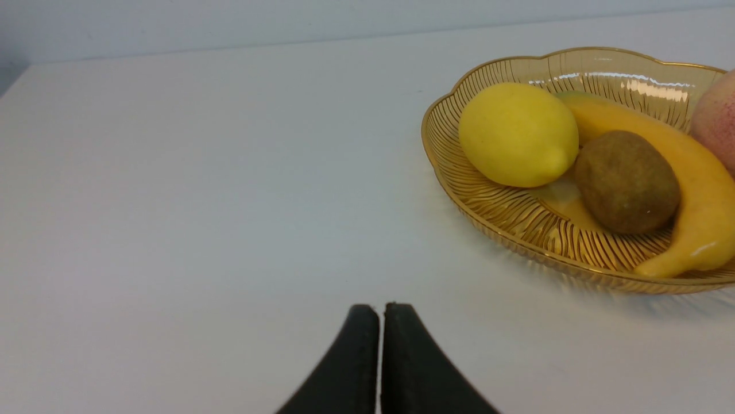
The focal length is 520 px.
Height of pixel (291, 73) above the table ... 0.00 m.
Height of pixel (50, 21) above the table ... 0.05 m.
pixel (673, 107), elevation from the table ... 0.02 m.
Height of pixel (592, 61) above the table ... 0.04 m.
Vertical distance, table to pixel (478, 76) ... 0.04 m.
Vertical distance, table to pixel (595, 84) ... 0.03 m.
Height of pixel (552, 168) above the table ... 0.03 m.
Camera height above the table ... 0.24 m.
